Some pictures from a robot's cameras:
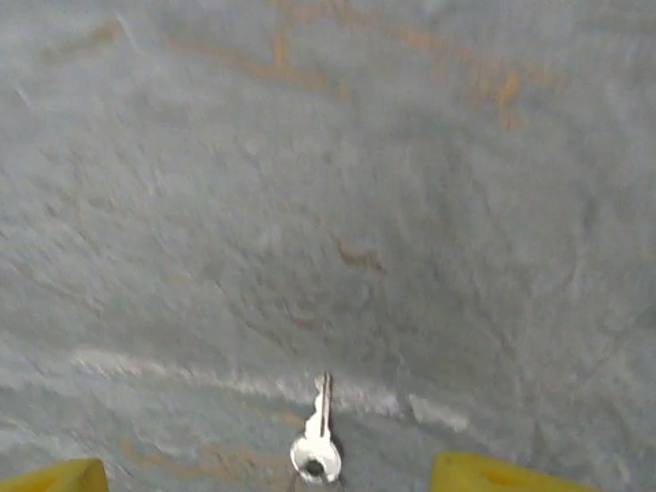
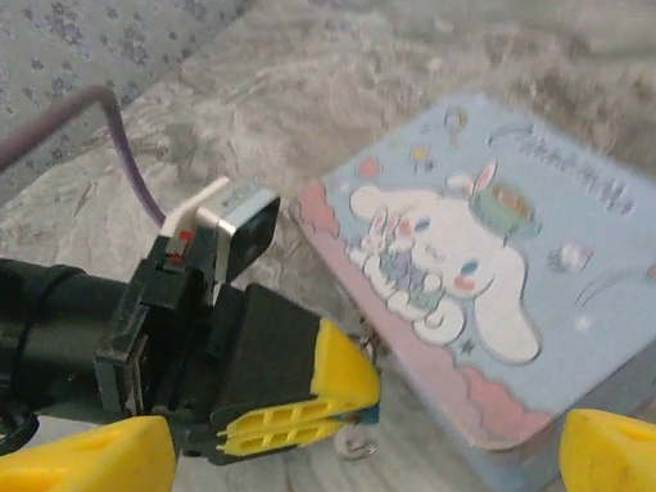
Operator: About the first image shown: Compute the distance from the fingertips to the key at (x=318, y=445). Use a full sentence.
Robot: The straight-line distance between the gripper tips and the key at (x=318, y=445) is 5 cm.
